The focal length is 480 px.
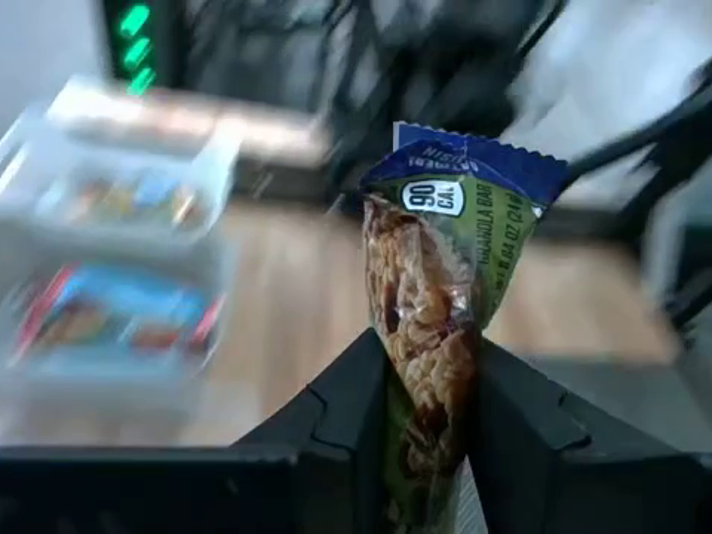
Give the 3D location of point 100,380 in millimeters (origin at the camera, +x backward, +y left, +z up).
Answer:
(-357, 185, -82)

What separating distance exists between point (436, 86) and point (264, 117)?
1.136 ft

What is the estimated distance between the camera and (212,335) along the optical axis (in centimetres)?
40.4

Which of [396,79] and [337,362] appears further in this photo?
[396,79]

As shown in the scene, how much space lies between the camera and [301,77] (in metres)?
2.201

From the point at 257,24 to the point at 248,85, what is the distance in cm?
55.4

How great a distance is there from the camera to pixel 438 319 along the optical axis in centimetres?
8.5

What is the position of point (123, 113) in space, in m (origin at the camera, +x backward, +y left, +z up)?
(-0.635, 0.297, 0.198)

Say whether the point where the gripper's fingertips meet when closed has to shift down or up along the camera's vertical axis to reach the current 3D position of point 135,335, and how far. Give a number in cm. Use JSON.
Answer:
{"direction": "down", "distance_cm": 3.7}

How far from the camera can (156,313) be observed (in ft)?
1.328

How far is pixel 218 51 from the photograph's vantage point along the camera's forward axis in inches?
85.80

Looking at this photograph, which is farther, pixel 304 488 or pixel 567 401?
pixel 567 401

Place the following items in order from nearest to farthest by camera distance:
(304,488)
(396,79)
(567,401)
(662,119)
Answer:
(304,488)
(567,401)
(396,79)
(662,119)

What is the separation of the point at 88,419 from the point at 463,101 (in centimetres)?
38.7

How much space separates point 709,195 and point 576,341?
493 mm

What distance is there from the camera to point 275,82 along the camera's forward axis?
6.985 ft

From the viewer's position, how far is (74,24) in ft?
7.761

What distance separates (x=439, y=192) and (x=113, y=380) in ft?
1.111

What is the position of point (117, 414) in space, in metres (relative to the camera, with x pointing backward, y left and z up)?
(-0.388, 0.187, -0.117)

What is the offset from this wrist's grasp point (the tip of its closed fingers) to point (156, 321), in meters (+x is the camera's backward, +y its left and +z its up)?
(-0.296, 0.180, -0.025)

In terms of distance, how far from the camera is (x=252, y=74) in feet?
6.973

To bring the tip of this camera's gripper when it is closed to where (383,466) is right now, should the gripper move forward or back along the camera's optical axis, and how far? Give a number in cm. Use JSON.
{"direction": "back", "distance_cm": 2.5}

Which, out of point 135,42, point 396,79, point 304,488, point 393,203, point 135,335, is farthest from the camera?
point 135,42

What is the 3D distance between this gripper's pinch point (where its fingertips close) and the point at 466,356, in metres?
0.023

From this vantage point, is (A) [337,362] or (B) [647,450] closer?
(B) [647,450]

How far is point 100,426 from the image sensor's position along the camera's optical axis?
38.0 centimetres

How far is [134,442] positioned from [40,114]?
33.9 centimetres
